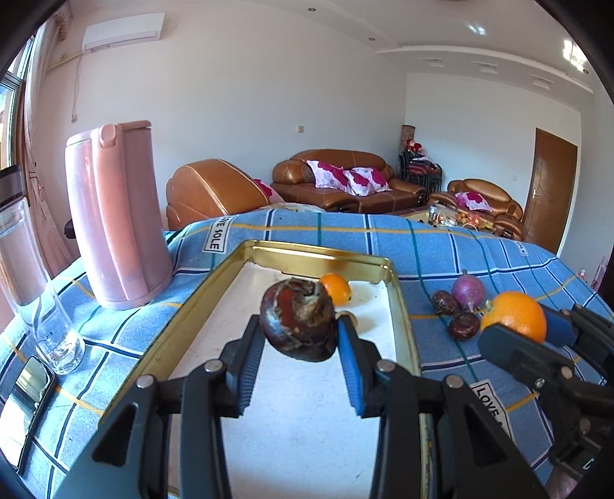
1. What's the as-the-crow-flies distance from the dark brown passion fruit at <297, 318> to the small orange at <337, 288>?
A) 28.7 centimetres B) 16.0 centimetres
B
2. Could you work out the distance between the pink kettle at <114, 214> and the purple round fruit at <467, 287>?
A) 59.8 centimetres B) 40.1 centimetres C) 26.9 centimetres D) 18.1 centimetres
B
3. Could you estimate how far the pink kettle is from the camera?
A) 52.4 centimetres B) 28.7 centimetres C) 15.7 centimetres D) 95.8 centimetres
C
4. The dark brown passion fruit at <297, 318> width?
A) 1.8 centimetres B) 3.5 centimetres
B
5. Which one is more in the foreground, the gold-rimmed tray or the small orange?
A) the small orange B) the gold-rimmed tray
B
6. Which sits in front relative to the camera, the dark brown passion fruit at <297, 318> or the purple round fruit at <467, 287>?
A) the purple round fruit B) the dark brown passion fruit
B
